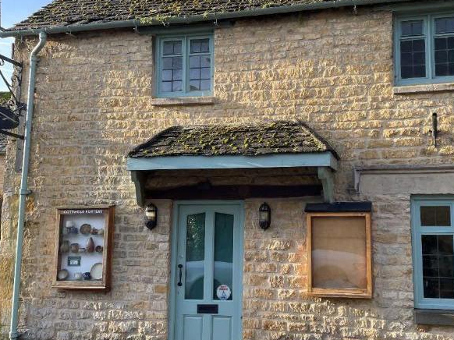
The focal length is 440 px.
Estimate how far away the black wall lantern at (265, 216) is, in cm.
618.0
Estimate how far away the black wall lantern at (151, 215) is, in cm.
643.8
